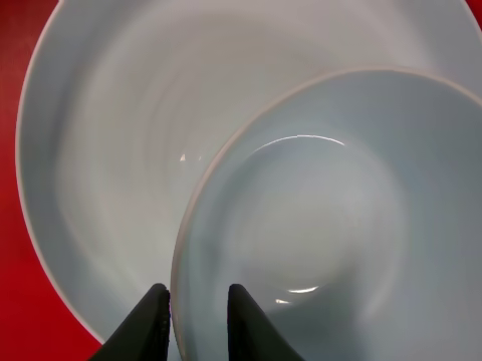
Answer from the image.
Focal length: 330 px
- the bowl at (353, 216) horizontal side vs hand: right
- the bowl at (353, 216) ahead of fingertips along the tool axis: 0.04 metres
